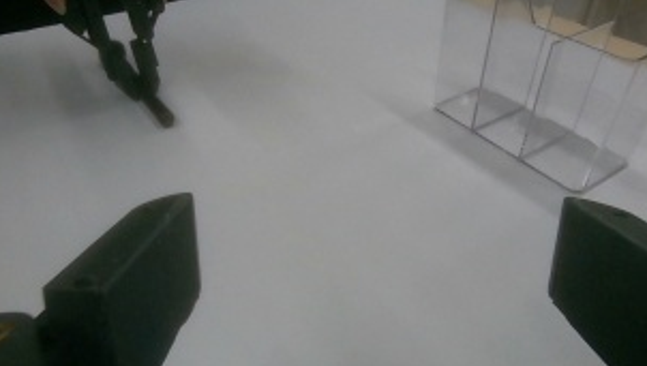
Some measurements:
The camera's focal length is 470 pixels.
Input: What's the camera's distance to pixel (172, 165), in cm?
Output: Approximately 30.8 centimetres.
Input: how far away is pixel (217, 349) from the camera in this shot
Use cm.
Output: Maybe 20.4 centimetres.
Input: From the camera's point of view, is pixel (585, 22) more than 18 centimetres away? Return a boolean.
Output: True
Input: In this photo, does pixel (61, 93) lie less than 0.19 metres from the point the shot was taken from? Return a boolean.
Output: False
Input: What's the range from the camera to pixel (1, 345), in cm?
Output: Roughly 5.8 centimetres.
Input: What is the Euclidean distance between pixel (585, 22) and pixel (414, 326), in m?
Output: The distance is about 0.219 metres.
